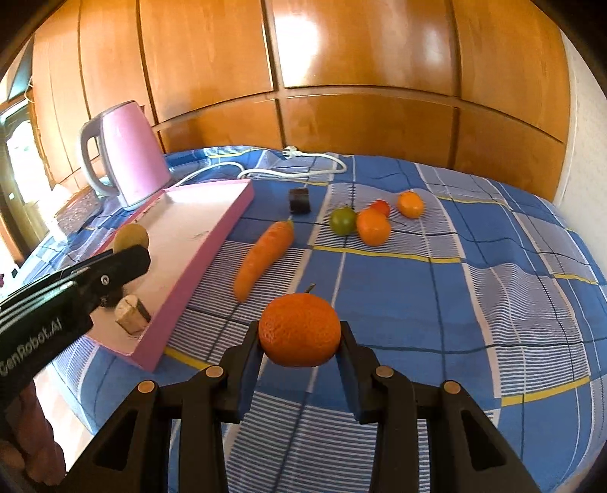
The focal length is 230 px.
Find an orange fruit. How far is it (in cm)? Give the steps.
Position in the image: (300, 329)
Edge pixels: (258, 329), (340, 329)
Span in pixels = 340 − 258 = 82 px
Physical span ≈ 3.6 cm
Distance from the camera = focal length × physical span ÷ span in pixels = 230 × 3.6 ÷ 82 = 10.1 cm
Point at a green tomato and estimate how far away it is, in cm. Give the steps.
Position in the image: (342, 221)
Edge pixels: (330, 219), (356, 222)
Span in pixels = √((356 − 330)² + (222 − 219)²) = 26 px
Physical span ≈ 2.9 cm
Distance from the camera = focal length × physical span ÷ span in pixels = 230 × 2.9 ÷ 26 = 25.7 cm
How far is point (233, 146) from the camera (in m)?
0.509
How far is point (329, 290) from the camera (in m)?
0.201
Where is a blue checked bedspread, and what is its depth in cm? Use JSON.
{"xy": [483, 293], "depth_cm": 16.9}
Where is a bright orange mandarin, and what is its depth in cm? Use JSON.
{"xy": [409, 204], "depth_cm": 26.4}
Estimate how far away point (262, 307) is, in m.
0.194
